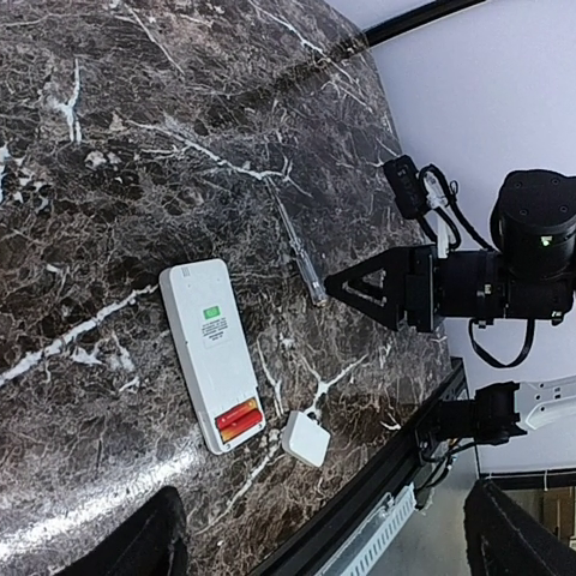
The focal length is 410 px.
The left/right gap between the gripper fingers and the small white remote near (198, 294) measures 0.086 m to the left.
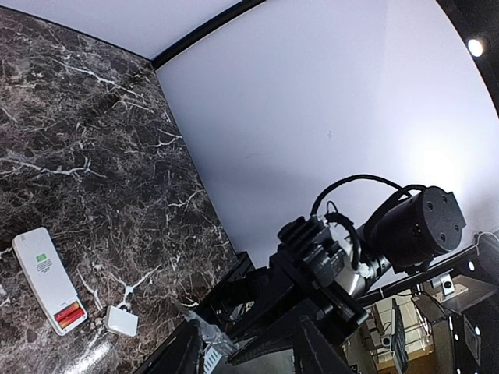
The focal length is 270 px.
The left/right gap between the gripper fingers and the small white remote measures 0.242 m to the left.
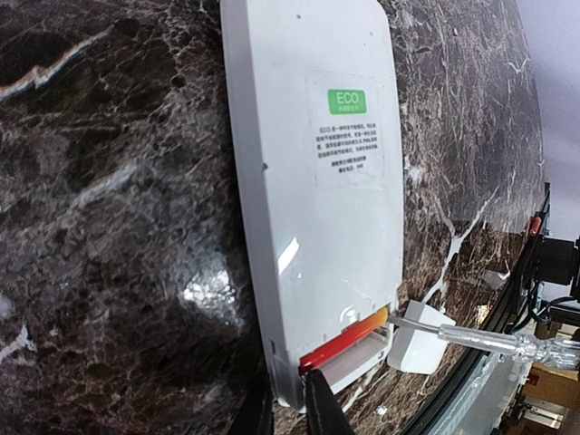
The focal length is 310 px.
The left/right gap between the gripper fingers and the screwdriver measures 0.094 m to the right.
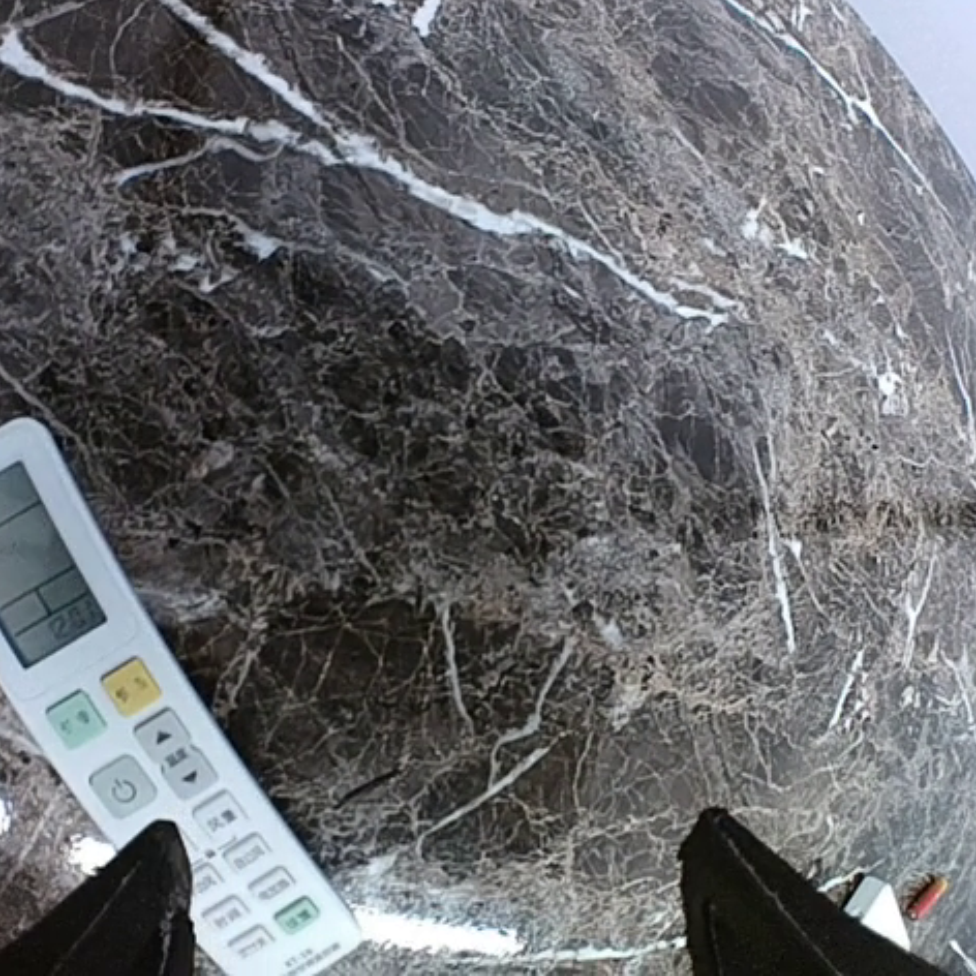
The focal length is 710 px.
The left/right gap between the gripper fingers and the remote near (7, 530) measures 0.086 m to the left.
